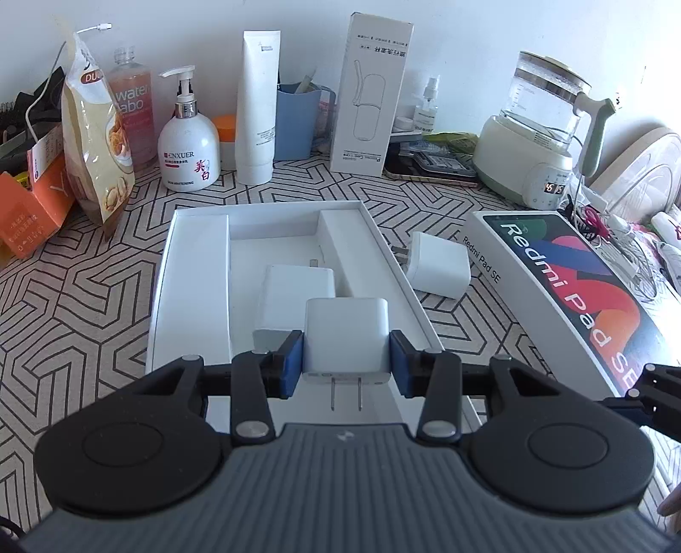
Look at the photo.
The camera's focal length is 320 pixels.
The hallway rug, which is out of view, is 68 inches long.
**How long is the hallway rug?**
68 inches

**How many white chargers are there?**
Three chargers

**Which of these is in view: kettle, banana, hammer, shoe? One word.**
Kettle

**Distance between the white charger plug at (347, 332) and the white pump bottle at (189, 149) please
I need it in meters. A rough figure will do. Answer in JSON.**
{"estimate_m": 0.28}

**What's nearer the camera in this picture, the white tube at (257, 106) or the snack bag at (97, 141)? Answer in JSON.**
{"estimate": "snack bag"}

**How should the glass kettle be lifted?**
By its handle, kept upright

